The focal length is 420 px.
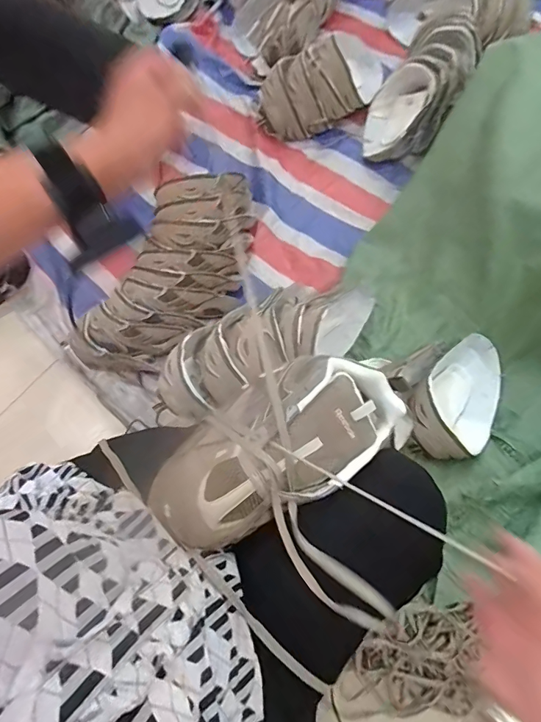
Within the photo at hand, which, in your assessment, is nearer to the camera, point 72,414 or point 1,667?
point 1,667

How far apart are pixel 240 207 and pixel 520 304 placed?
59.3 centimetres

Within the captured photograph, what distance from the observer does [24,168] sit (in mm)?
304

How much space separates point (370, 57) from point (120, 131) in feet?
3.30

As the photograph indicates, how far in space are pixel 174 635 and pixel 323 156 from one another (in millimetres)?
1036

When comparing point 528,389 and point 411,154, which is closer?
point 528,389

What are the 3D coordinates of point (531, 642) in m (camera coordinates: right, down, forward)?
(0.174, 0.188, 0.282)

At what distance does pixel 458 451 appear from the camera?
0.73 metres

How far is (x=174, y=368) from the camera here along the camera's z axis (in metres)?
0.72

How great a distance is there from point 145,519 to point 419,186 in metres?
0.80

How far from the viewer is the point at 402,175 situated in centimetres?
102.2

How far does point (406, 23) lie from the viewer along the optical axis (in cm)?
110.0

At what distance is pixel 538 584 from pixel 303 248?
780 millimetres

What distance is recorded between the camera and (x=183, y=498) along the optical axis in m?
0.38

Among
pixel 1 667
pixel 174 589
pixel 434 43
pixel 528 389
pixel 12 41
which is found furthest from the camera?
pixel 434 43

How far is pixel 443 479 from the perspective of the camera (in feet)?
2.43

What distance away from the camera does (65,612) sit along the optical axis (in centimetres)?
23.0

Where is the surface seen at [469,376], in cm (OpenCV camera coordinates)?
(38.0, 2.9, 80.6)

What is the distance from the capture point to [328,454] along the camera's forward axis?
392 millimetres

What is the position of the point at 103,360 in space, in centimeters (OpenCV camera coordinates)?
(-30.8, -0.1, 77.8)

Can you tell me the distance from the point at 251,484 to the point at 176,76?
1.172ft

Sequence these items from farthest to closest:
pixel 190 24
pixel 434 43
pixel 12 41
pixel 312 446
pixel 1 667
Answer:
pixel 190 24 > pixel 434 43 > pixel 12 41 > pixel 312 446 > pixel 1 667
